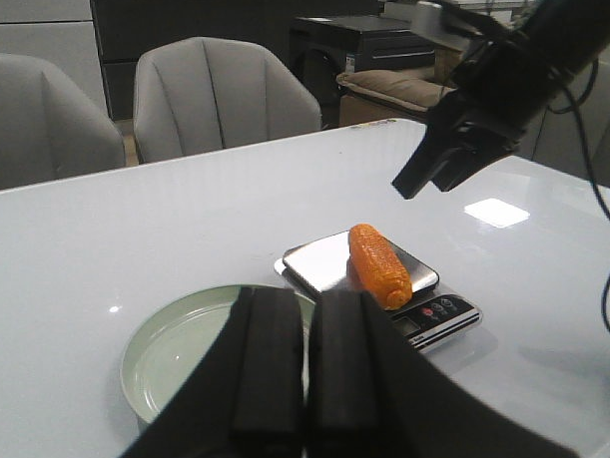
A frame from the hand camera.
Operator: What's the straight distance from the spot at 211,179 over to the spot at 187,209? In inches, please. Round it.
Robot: 5 inches
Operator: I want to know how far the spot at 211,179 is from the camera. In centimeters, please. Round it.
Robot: 85 centimeters
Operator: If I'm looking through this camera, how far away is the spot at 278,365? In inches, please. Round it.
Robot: 3 inches
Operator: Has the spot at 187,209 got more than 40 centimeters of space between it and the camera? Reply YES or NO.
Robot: YES
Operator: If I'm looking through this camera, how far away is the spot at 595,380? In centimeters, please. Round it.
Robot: 46 centimeters
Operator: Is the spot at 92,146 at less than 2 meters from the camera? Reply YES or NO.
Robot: YES
